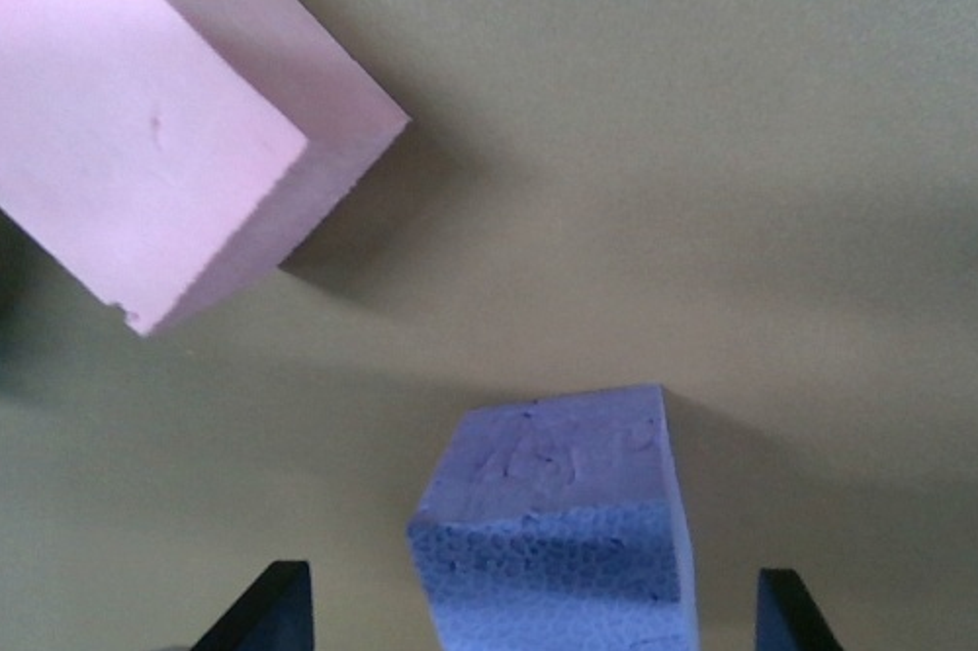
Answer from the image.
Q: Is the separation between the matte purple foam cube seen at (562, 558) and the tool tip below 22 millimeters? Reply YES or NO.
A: YES
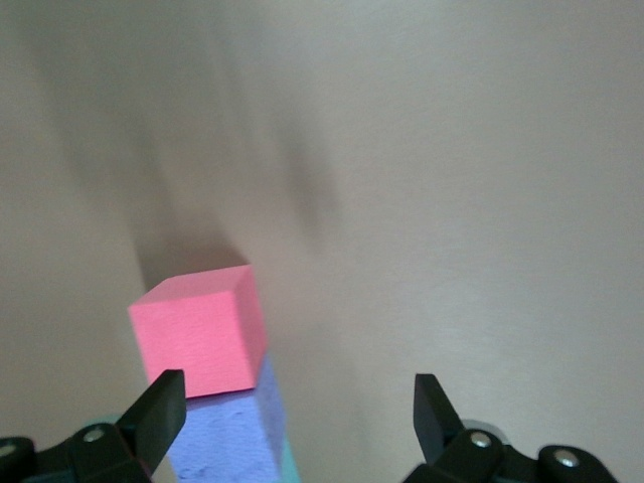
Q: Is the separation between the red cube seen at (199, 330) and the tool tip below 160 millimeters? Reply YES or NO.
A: YES
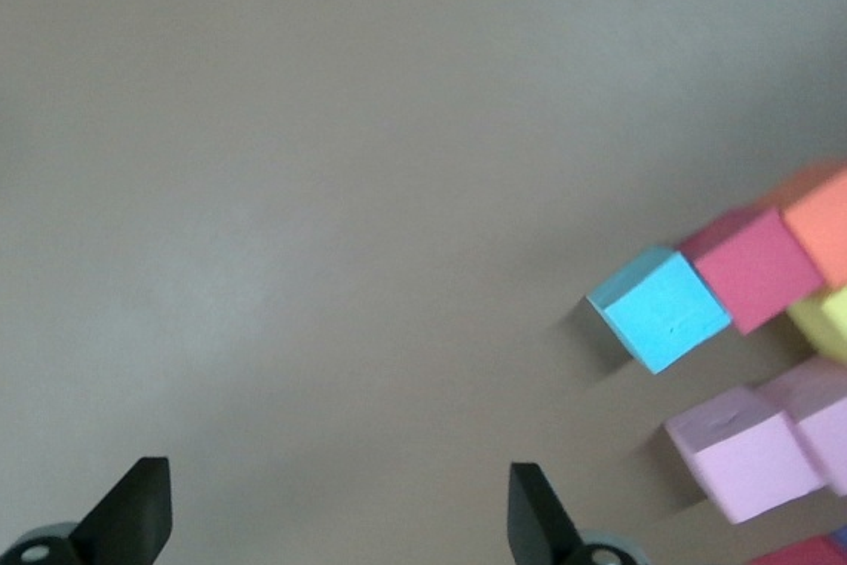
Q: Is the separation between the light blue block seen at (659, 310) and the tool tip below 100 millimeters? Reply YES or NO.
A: NO
